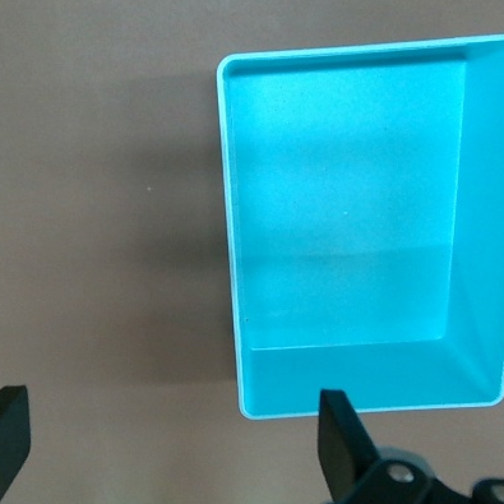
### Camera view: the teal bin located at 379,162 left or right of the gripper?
Right.

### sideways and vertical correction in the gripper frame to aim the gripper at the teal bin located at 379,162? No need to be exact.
18 cm right and 8 cm up.

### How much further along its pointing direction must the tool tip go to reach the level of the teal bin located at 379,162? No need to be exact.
Around 33 cm.

